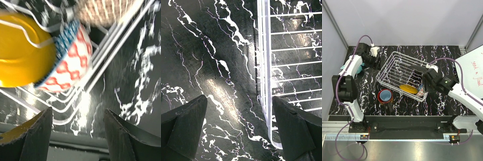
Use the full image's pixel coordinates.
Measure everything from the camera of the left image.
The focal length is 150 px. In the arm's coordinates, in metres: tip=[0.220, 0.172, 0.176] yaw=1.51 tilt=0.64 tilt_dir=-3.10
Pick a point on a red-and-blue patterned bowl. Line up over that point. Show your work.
Red-and-blue patterned bowl: pixel (69, 56)
Going straight down, the gripper lands at: (84, 83)
Error right in the image ≈ -0.014 m
Error up in the image ≈ 0.054 m
Image right, in the arm's axes = (cos(yaw), sin(yaw)) = (cos(1.51), sin(1.51)) = (0.061, 0.998)
Image up, in the arm's axes = (-sin(yaw), cos(yaw)) = (-0.998, 0.061)
Move = error right × image right + error up × image up = -0.014 × (0.061, 0.998) + 0.054 × (-0.998, 0.061) = (-0.055, -0.011) m
Target = tip + move = (0.220, 0.172) + (-0.055, -0.011) = (0.165, 0.161) m
Length of the move = √((-0.055)² + (-0.011)²) = 0.056 m
Lined up before the move (within 0.02 m)? 0.056 ≥ 0.02, so no
